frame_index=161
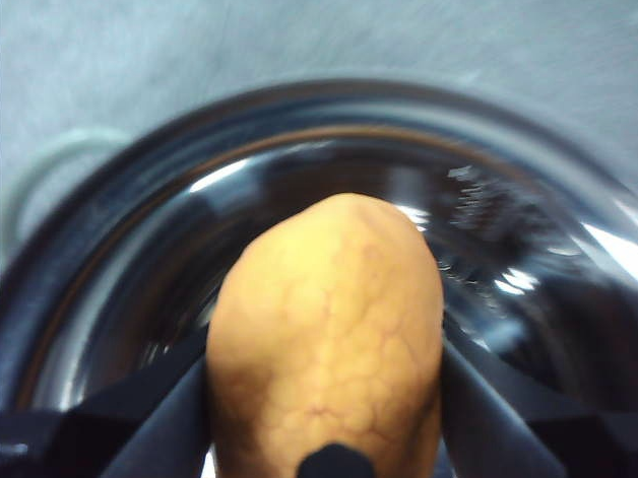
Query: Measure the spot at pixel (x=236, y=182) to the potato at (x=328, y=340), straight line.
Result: About 11.2cm
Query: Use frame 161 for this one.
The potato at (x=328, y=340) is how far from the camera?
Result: About 8.8cm
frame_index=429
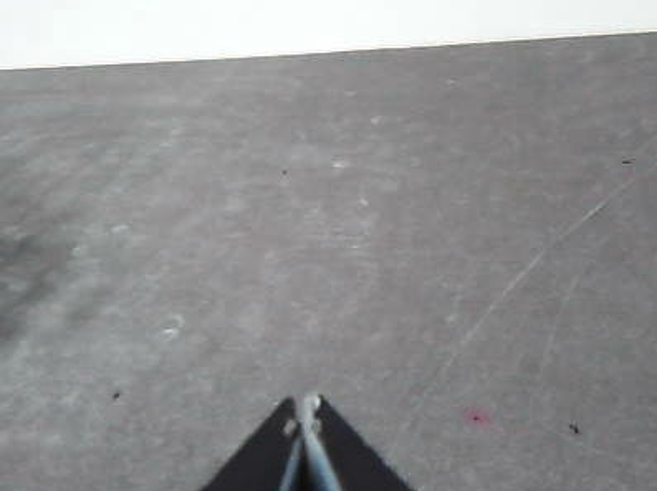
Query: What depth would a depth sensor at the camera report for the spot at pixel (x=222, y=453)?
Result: About 29.6cm
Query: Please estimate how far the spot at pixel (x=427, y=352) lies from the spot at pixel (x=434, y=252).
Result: About 8.9cm
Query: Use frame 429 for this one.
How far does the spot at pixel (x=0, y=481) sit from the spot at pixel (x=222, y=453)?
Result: About 9.0cm
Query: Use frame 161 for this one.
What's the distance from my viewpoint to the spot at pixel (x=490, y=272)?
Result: About 19.9cm
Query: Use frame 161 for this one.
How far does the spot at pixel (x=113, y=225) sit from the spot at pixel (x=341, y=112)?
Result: About 9.8cm
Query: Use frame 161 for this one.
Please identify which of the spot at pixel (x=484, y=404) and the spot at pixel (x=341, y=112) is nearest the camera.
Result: The spot at pixel (x=484, y=404)
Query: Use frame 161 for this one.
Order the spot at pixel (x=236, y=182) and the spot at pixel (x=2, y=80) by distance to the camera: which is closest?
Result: The spot at pixel (x=236, y=182)
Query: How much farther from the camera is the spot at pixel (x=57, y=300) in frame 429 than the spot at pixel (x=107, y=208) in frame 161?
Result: 23.1cm
